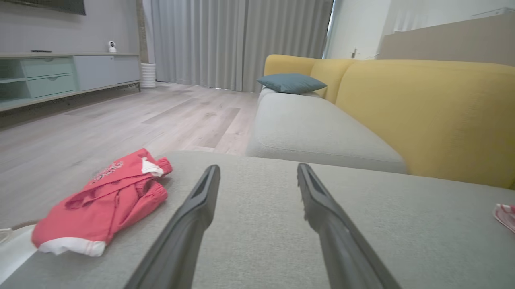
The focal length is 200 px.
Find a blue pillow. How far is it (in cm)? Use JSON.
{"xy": [291, 82], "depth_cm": 168.1}
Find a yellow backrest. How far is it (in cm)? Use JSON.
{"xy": [422, 112], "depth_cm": 68.0}
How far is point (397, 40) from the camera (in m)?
1.388
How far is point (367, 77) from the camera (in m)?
1.128
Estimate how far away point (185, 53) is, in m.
3.502
